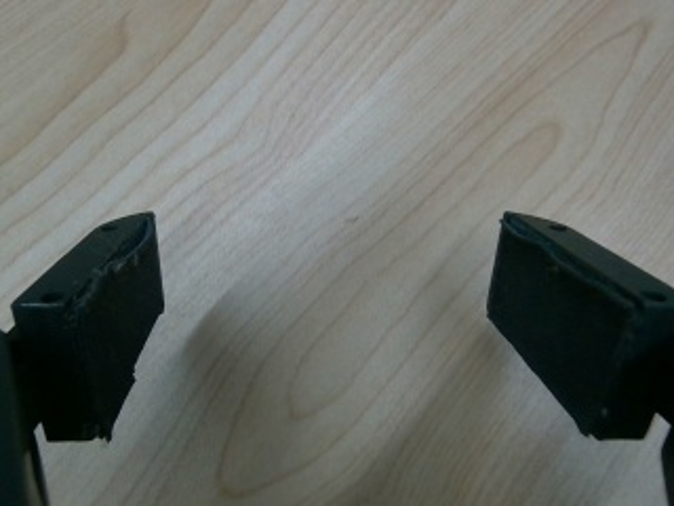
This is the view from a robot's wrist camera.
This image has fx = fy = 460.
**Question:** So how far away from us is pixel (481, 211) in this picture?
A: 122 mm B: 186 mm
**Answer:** A: 122 mm

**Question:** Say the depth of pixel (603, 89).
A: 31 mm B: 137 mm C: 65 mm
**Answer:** B: 137 mm

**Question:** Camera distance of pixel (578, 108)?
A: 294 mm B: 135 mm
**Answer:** B: 135 mm

